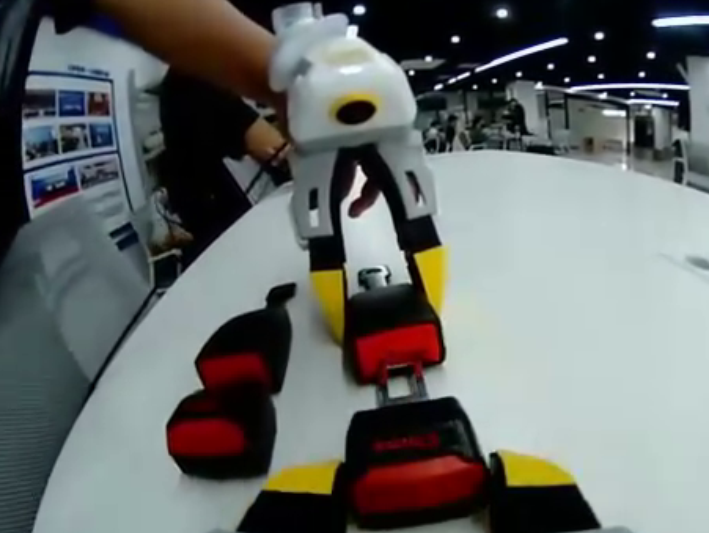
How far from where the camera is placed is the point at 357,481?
0.297 ft

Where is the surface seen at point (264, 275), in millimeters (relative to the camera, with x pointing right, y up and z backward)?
(-102, -9, -370)

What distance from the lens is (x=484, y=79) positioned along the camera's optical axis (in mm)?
5389

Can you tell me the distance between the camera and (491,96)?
5441mm

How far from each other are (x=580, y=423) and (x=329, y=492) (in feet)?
0.372

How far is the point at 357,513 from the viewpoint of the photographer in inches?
3.46

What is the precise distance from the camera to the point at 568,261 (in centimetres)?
25.9

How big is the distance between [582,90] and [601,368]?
6834mm

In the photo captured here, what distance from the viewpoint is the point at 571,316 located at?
0.602 feet

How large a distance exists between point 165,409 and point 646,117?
6756 millimetres

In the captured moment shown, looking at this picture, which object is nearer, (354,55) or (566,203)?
(354,55)

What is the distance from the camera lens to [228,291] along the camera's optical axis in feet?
1.158

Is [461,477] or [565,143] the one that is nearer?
[461,477]

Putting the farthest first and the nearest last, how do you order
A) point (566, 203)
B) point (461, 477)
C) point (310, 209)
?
point (566, 203) → point (310, 209) → point (461, 477)

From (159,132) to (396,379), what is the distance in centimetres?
273.9

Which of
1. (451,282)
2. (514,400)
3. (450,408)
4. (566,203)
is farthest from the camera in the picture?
(566,203)

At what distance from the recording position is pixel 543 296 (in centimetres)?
21.4

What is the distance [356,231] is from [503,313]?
0.284 meters

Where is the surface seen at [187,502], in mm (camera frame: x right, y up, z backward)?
(-86, -105, -114)

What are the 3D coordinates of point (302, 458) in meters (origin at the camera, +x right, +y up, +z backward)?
(-0.027, -0.085, -0.132)

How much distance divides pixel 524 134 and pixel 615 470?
617.6cm

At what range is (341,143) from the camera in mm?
190

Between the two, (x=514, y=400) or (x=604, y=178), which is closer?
(x=514, y=400)
